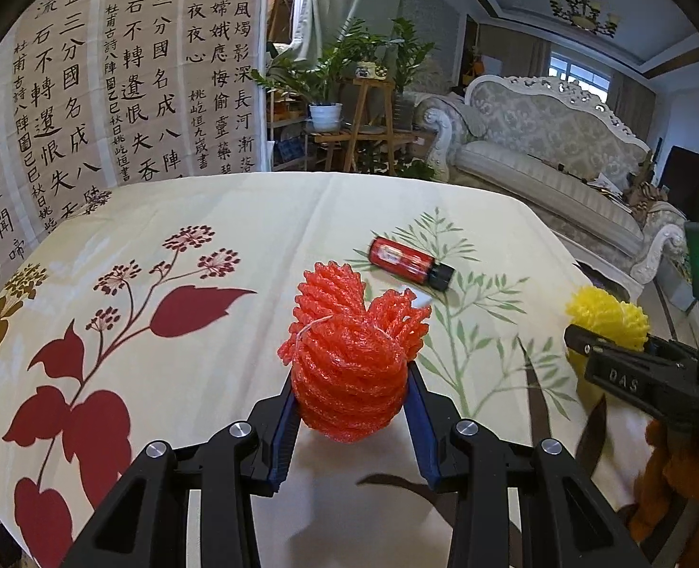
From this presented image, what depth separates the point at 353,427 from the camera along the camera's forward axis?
3.58 inches

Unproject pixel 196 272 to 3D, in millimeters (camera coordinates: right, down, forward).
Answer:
(-134, -12, 232)

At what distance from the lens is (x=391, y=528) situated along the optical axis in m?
0.100

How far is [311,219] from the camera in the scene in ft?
1.012

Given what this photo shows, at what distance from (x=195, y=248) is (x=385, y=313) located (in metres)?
0.225

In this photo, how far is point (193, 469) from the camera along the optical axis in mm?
59

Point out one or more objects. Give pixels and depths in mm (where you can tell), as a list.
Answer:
- black cap [441,277]: 223 mm
- calligraphy screen [87,101]
- floral tablecloth [206,220]: 303 mm

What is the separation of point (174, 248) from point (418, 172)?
1567 millimetres

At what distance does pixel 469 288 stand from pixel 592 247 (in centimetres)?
167.7

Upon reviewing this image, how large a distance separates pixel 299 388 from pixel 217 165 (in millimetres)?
1127

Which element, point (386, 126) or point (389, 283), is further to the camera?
point (386, 126)

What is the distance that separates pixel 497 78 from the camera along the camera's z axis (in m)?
1.721

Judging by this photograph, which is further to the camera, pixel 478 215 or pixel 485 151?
pixel 485 151

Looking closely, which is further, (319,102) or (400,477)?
(319,102)

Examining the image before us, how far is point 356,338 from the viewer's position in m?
0.095

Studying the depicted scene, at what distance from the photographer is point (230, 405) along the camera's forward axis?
0.145m

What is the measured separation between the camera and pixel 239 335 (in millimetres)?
184

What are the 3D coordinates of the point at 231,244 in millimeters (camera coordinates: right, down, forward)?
(-114, -39, 266)
